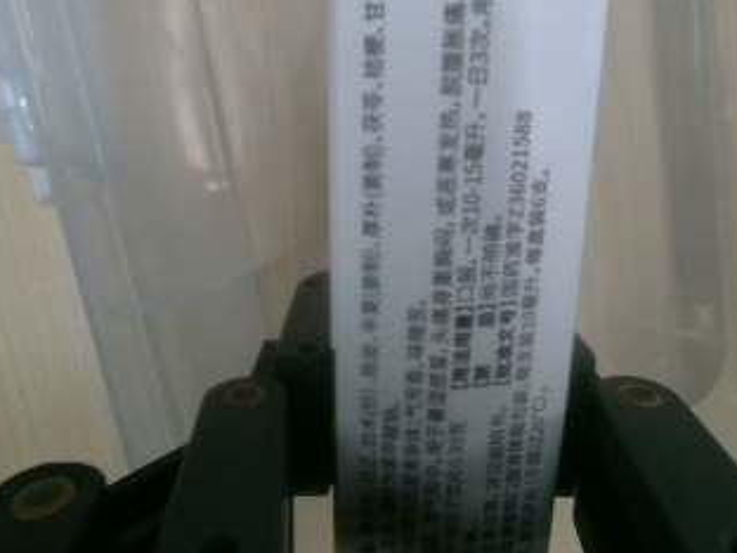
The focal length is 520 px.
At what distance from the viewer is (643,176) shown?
7.59 inches

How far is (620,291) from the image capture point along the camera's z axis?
0.201 m

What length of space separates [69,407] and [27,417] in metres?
0.018

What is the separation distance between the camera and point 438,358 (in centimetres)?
6.7

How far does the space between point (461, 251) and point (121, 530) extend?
0.182 ft

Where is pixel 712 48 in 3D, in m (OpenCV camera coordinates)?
(0.123, -0.082, 0.184)

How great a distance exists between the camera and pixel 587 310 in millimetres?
203

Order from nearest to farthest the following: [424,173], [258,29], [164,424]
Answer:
[424,173]
[258,29]
[164,424]

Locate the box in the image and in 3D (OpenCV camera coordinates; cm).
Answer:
(468, 230), at (1.2, -0.6, 6.2)

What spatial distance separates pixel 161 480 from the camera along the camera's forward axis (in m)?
0.069

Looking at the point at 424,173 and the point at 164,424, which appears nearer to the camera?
the point at 424,173

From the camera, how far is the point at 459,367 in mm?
67

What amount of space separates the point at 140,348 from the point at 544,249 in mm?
181

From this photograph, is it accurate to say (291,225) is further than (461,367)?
Yes

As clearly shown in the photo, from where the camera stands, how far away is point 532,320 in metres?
0.067

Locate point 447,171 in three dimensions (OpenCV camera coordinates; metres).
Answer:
(0.009, -0.012, 0.060)

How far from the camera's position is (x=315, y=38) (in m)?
0.182

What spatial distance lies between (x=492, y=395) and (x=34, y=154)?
0.636 ft
